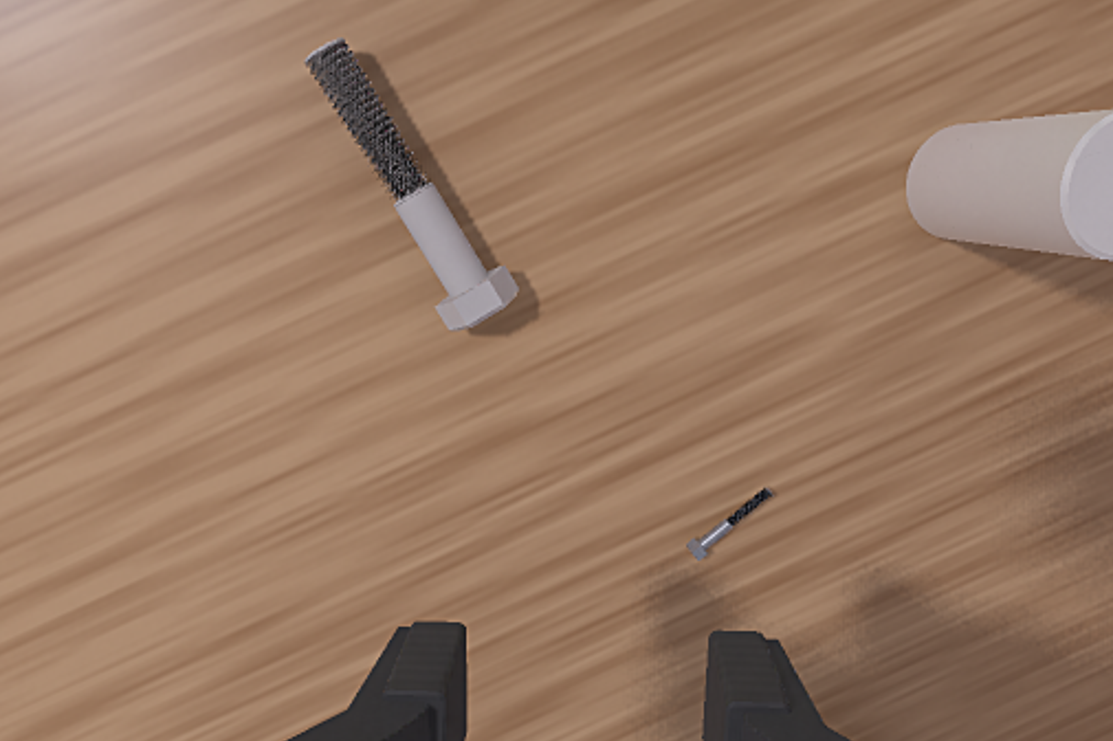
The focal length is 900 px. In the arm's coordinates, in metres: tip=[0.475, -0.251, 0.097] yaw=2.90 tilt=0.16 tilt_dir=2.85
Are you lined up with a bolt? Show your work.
Bolt: at (726, 526)
Where the gripper would land: (531, 477)
Offset right in the image ≈ 0.058 m
Offset up in the image ≈ -0.015 m
Image right, in the arm's axes = (cos(yaw), sin(yaw)) = (cos(2.90), sin(2.90)) = (-0.971, 0.239)
Image up, in the arm's axes = (-sin(yaw), cos(yaw)) = (-0.239, -0.971)
Move = offset right × image right + offset up × image up = 0.058 × (-0.971, 0.239) + (-0.015) × (-0.239, -0.971) = (-0.053, 0.028) m
New position = tip + move = (0.475, -0.251) + (-0.053, 0.028) = (0.422, -0.223) m
Length of the move = √((-0.053)² + 0.028²) = 0.060 m
Lined up (within 0.02 m)? 0.060 ≥ 0.02, so no
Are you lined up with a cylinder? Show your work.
Cylinder: at (1059, 183)
Where the gripper would land: (531, 477)
Offset right in the image ≈ 0.105 m
Offset up in the image ≈ 0.087 m
Image right, in the arm's axes = (cos(yaw), sin(yaw)) = (cos(2.90), sin(2.90)) = (-0.971, 0.239)
Image up, in the arm's axes = (-sin(yaw), cos(yaw)) = (-0.239, -0.971)
Move = offset right × image right + offset up × image up = 0.105 × (-0.971, 0.239) + 0.087 × (-0.239, -0.971) = (-0.123, -0.059) m
New position = tip + move = (0.475, -0.251) + (-0.123, -0.059) = (0.352, -0.310) m
Length of the move = √((-0.123)² + (-0.059)²) = 0.136 m
Lined up (within 0.02 m)? 0.136 ≥ 0.02, so no
